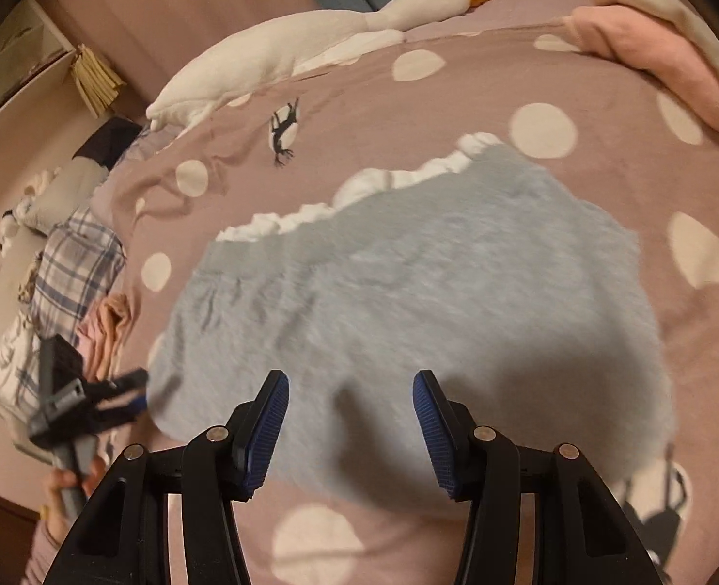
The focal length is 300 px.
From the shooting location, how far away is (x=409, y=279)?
0.207 meters

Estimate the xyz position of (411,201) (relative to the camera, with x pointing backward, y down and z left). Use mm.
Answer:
(-251, -80, -45)

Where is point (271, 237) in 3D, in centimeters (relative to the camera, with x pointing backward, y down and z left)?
(-31.9, -6.2, 9.8)

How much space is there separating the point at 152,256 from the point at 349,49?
512 mm

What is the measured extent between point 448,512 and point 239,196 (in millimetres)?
455

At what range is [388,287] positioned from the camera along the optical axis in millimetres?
210

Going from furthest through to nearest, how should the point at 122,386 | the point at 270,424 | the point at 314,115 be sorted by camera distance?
1. the point at 314,115
2. the point at 122,386
3. the point at 270,424

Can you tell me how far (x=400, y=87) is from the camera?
0.937 feet

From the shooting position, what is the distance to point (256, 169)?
403 millimetres

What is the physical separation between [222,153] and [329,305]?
367 mm

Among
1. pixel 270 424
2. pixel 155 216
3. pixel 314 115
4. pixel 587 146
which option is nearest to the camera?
pixel 270 424

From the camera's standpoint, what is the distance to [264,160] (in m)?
0.395

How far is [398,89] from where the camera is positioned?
0.942ft

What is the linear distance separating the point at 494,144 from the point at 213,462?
0.299 meters

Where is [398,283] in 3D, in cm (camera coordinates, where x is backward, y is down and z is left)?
(-20.8, -0.6, -2.8)

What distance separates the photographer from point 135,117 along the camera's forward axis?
1.020 meters

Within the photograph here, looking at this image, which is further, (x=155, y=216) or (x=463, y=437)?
(x=155, y=216)

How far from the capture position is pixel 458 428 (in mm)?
81

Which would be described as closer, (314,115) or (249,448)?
(249,448)

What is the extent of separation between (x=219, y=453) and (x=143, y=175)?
1.948ft

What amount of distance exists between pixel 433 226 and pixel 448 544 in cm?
21.5

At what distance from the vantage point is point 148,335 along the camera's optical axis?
38.2 cm

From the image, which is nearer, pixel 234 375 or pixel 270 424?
pixel 270 424
